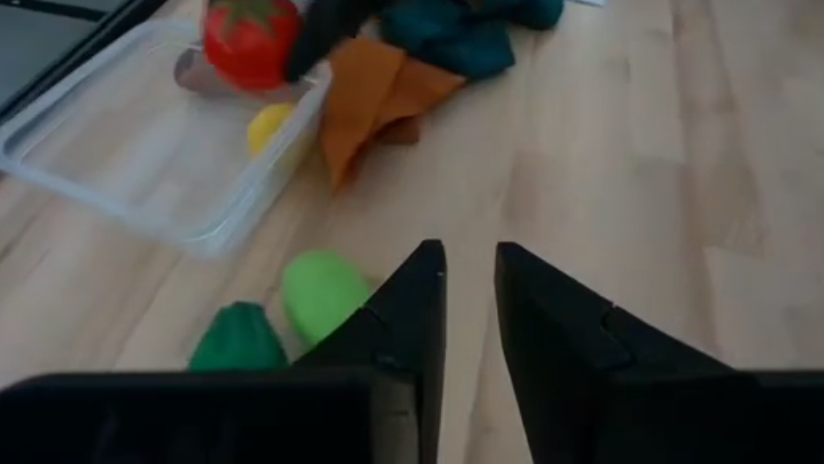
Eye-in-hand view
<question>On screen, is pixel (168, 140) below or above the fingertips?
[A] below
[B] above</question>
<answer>B</answer>
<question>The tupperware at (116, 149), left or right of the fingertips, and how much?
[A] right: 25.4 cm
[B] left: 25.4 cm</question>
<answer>B</answer>
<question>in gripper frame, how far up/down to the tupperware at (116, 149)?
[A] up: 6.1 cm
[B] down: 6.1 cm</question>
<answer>B</answer>
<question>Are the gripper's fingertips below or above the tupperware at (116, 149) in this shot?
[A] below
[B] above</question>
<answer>A</answer>
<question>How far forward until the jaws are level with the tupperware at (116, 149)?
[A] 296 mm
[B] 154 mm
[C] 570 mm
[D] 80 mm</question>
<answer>A</answer>
